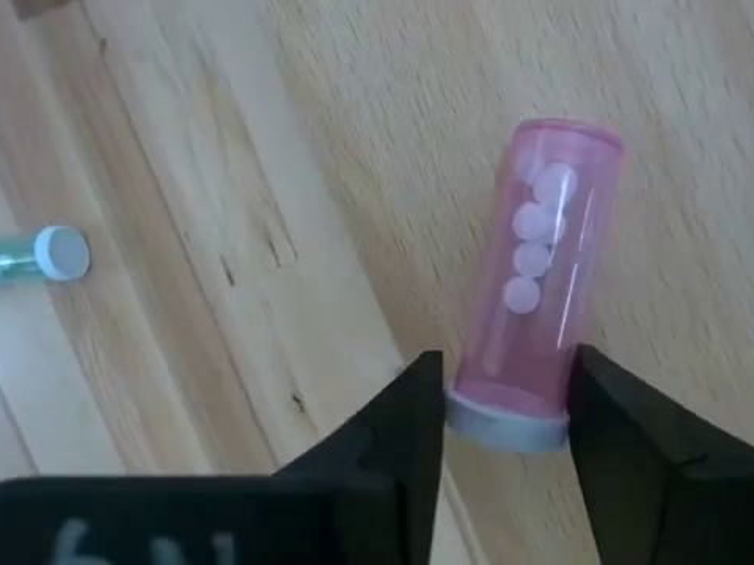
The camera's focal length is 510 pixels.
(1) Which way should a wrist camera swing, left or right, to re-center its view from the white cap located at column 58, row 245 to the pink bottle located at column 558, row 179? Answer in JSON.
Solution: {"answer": "right"}
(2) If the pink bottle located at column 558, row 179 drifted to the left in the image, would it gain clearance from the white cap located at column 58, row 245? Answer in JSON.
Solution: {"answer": "no"}
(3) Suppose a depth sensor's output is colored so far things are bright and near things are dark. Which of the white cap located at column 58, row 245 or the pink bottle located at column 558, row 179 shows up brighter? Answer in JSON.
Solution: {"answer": "the white cap"}
